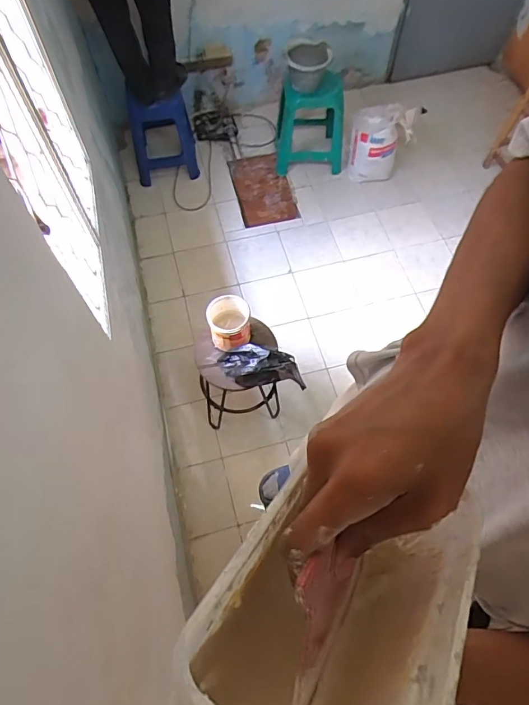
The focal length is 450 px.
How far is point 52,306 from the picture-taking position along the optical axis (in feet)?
3.60

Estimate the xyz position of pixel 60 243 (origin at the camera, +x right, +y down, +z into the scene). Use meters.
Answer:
(-0.603, -0.322, 1.332)

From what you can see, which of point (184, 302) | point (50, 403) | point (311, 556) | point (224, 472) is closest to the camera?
point (311, 556)

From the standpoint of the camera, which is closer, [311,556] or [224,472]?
[311,556]

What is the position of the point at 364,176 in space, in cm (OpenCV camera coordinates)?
(59.2, -104.0, 268.8)

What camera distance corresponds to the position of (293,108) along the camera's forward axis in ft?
8.62

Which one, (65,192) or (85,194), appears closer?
(65,192)

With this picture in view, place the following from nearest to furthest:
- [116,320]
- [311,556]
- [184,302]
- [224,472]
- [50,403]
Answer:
[311,556]
[50,403]
[116,320]
[224,472]
[184,302]

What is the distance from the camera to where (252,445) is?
6.593 feet

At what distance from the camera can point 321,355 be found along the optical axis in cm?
218.7

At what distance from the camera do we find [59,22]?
6.068ft

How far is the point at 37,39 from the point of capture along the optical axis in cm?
154.1

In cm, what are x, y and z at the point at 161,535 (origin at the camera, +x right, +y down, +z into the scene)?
(-35.8, 63.4, 152.0)

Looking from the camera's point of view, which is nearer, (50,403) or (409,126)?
(50,403)

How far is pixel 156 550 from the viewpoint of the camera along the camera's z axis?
1.47 metres

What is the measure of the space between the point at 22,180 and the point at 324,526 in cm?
126.0

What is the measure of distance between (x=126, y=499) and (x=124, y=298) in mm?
814

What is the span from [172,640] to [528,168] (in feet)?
4.74

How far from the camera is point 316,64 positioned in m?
2.36

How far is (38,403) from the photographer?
1.19 meters

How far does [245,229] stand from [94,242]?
1166 millimetres

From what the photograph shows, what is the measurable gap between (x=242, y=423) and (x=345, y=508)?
187.0cm

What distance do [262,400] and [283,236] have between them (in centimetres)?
109.3
